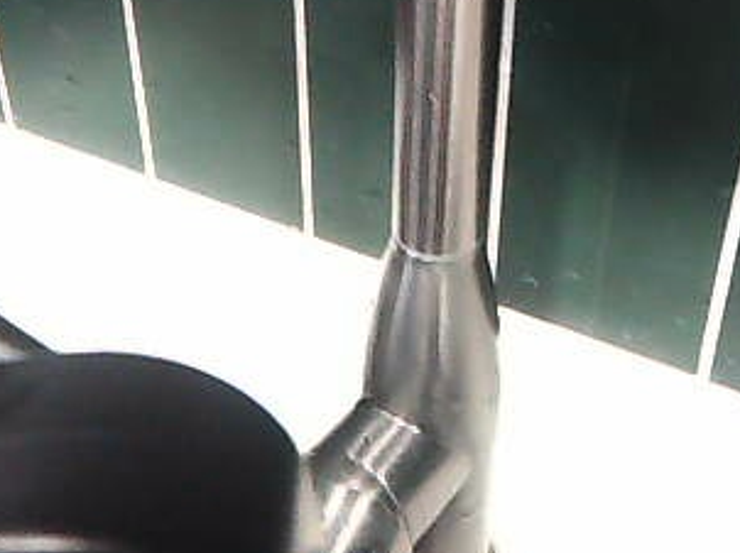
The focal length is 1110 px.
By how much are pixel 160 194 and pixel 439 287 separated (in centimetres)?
20.5

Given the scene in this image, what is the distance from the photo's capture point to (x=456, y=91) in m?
0.25

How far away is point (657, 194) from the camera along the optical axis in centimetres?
33.9

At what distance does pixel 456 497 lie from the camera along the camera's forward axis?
1.080 ft

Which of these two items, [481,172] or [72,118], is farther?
[72,118]

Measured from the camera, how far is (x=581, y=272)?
1.224 feet

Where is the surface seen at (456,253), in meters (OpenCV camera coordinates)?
(0.022, -0.006, 0.283)

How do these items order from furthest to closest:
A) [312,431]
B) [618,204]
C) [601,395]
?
[312,431], [601,395], [618,204]

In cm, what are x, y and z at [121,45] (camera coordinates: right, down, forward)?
(-9.6, -8.9, 42.9)

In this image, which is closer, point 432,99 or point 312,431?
point 432,99

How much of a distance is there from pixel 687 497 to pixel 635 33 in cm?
16.6

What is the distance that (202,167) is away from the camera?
0.45 m

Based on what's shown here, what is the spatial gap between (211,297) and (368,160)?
0.333ft

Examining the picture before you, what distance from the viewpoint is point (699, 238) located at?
0.34 meters

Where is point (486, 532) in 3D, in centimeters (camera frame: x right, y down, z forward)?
(3.7, 7.9, 35.7)

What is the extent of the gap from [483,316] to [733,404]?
0.12 m

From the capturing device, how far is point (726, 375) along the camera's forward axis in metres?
0.36

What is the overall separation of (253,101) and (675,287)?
6.50 inches

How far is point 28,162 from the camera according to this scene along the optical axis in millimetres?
483

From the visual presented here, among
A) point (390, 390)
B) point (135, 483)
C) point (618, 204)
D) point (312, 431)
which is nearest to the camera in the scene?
point (135, 483)

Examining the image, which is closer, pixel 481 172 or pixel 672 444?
pixel 481 172

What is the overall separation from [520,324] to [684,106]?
0.11 metres

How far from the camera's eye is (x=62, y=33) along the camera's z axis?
17.45 inches
